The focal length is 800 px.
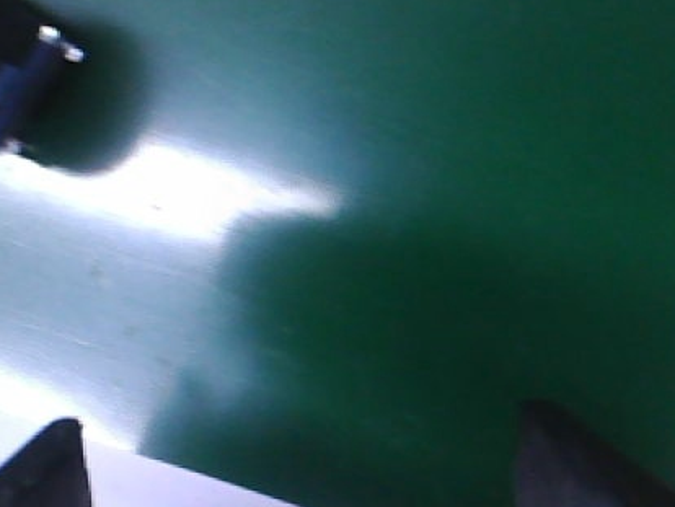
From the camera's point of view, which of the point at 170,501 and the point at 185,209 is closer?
the point at 185,209

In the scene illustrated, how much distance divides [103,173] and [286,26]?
5.5cm

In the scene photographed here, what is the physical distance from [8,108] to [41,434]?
0.085 m

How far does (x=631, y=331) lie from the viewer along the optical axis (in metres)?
0.187

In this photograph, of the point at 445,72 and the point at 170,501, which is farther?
the point at 170,501

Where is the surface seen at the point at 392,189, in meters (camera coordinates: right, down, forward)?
(0.013, -0.015, 0.186)

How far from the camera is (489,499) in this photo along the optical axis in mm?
187

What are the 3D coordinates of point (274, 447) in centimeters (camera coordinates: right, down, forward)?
(-1.5, 4.5, 18.7)

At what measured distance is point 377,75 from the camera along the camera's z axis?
0.609ft

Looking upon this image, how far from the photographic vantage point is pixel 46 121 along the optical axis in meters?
0.184

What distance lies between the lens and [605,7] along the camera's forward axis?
0.187m

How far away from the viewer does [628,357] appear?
7.38 inches

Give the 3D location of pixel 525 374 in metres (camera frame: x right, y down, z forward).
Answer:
(0.044, 0.028, 0.187)

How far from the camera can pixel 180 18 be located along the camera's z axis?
18.5 cm

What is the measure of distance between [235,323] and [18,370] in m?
0.052

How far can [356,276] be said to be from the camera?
186 millimetres

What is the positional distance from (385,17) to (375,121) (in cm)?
2.4

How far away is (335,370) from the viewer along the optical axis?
0.611 feet

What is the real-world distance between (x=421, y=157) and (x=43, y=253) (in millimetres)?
91
